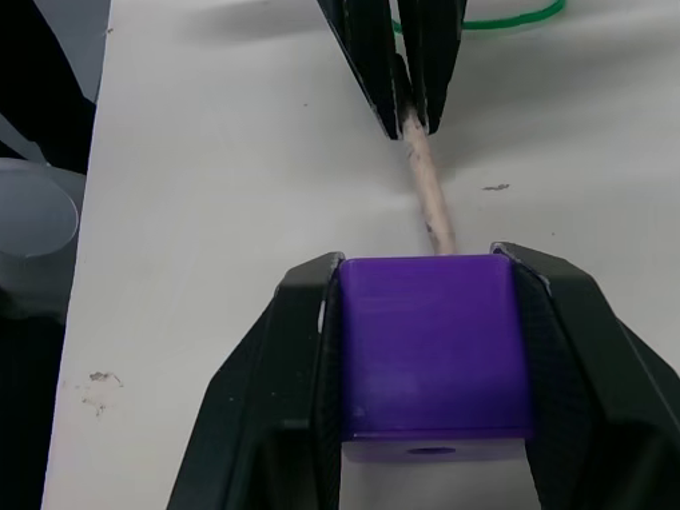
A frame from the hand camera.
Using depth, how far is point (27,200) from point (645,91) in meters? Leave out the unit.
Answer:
0.302
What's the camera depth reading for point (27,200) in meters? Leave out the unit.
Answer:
0.295
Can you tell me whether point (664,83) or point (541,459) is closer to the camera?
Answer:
point (541,459)
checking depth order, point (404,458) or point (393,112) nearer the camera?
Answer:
point (404,458)
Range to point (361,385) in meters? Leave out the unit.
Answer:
0.075
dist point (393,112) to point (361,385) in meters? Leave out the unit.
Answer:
0.062
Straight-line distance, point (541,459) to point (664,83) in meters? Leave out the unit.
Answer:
0.103
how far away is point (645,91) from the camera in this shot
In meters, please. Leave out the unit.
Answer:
0.123
